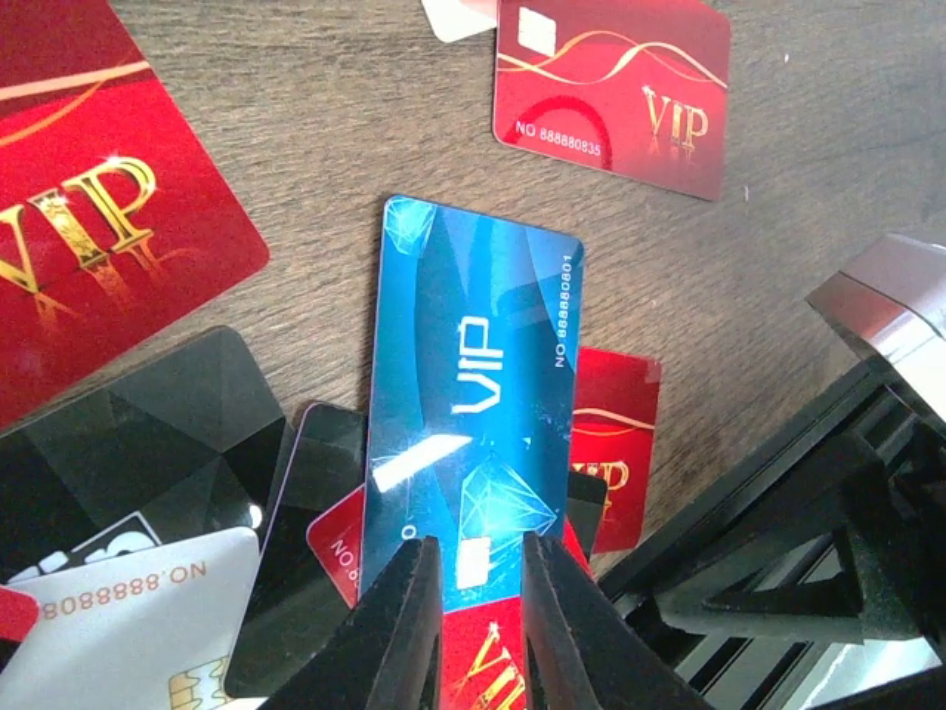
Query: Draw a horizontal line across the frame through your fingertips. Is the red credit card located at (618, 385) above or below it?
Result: above
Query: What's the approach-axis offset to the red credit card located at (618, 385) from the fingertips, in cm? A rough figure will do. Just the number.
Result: 7
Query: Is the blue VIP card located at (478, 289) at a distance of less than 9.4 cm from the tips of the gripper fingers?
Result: yes
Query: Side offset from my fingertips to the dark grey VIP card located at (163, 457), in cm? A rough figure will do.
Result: 5 to the left
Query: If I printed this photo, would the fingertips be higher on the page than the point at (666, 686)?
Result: yes
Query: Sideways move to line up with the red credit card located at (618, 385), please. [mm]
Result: 37 to the right
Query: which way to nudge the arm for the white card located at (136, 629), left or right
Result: left
